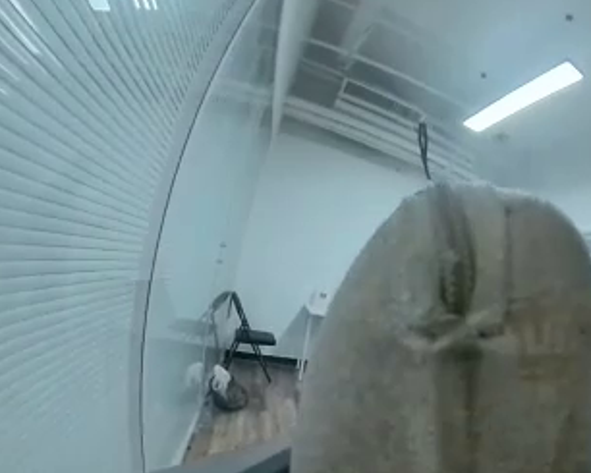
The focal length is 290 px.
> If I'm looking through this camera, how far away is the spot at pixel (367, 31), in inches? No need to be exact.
97
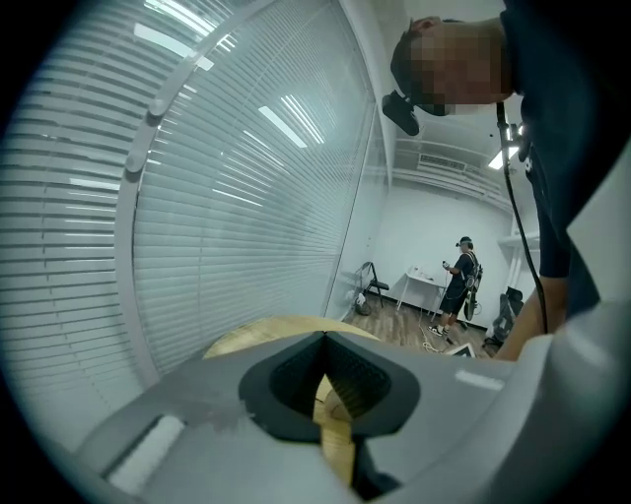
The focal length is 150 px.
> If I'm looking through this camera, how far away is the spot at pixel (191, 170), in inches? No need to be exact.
9
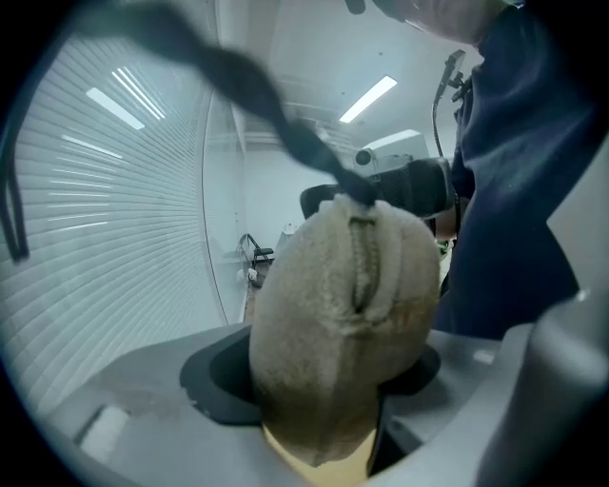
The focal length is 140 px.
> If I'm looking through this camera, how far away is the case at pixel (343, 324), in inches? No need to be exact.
2
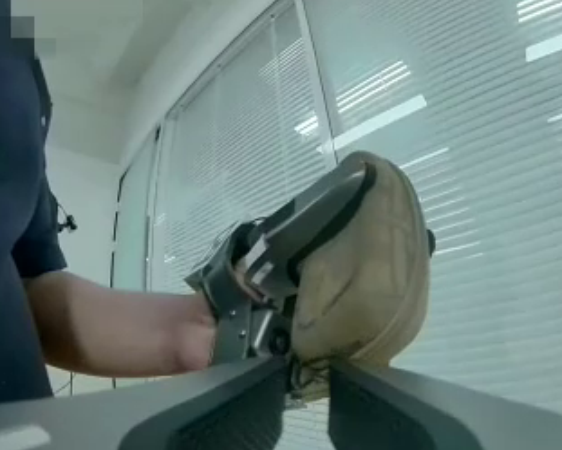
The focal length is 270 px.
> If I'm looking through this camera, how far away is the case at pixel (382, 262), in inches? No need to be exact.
5
